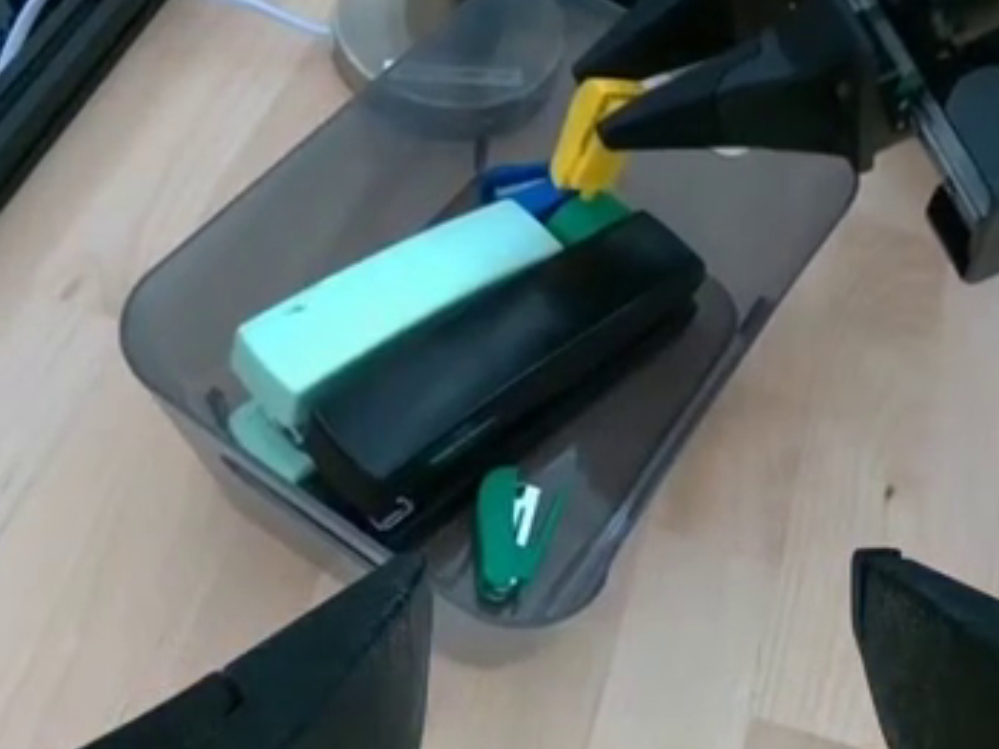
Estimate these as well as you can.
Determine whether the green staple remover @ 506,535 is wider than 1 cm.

yes

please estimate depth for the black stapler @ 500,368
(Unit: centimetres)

About 26.4 cm.

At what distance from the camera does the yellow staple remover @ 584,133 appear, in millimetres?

Its depth is about 287 mm.

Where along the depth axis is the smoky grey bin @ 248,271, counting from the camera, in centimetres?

It's about 25.5 cm away.

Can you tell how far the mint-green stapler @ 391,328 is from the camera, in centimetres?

That's 26.4 cm.

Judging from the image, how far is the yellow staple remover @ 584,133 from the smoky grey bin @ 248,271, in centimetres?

11.0 cm

